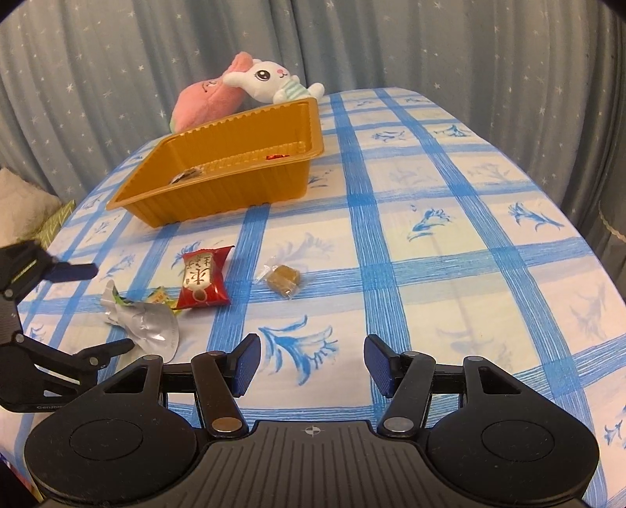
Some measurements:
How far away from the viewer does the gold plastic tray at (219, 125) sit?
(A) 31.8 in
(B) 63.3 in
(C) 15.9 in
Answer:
(C)
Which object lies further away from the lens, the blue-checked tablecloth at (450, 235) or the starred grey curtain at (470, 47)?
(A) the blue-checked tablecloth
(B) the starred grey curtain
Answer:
(B)
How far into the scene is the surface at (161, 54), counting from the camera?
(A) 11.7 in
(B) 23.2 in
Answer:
(B)
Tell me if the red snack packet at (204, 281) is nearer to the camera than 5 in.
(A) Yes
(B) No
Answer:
(B)
